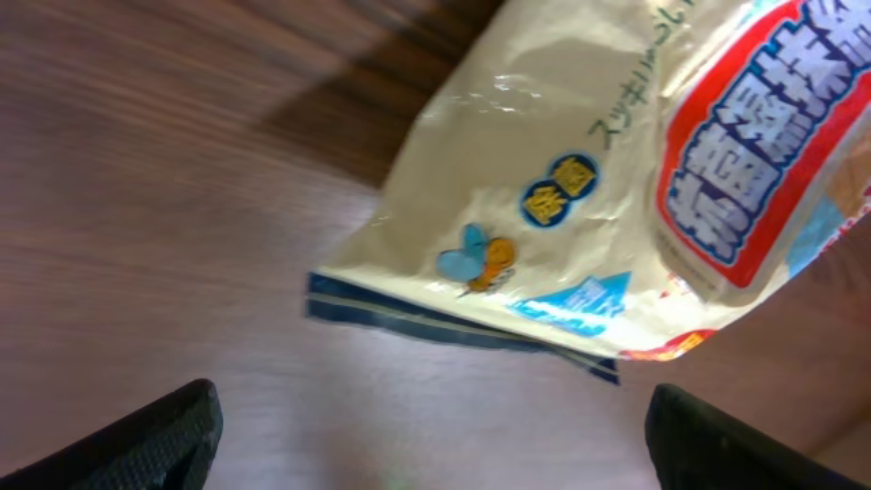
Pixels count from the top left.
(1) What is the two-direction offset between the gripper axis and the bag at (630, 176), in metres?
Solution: 0.048 m to the right; 0.042 m up
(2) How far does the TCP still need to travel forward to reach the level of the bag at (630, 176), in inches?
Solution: 1.2 in
